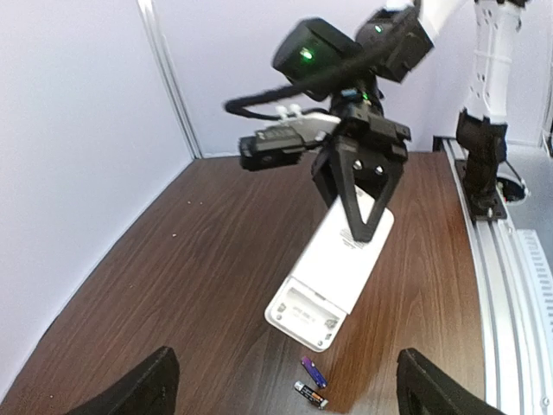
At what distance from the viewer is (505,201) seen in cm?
42.9

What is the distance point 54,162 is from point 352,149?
0.587m

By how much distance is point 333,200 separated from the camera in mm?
259

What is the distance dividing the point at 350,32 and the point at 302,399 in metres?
0.682

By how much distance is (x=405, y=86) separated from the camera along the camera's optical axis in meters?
0.589

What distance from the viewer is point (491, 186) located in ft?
1.415

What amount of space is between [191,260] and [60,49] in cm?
55.5

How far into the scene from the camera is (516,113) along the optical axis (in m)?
0.518

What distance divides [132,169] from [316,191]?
0.472 meters

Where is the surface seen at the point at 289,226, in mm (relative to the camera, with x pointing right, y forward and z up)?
(11, 508, -19)

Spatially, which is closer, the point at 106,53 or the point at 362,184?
the point at 362,184

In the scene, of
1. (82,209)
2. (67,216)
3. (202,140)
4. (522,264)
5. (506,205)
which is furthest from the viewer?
(202,140)

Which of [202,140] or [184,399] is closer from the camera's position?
[184,399]

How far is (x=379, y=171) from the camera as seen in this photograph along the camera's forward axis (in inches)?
9.49

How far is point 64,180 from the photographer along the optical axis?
0.496 metres

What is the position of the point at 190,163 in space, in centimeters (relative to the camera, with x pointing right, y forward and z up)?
(-28.0, 83.4, 15.7)

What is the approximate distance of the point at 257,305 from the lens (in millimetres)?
390
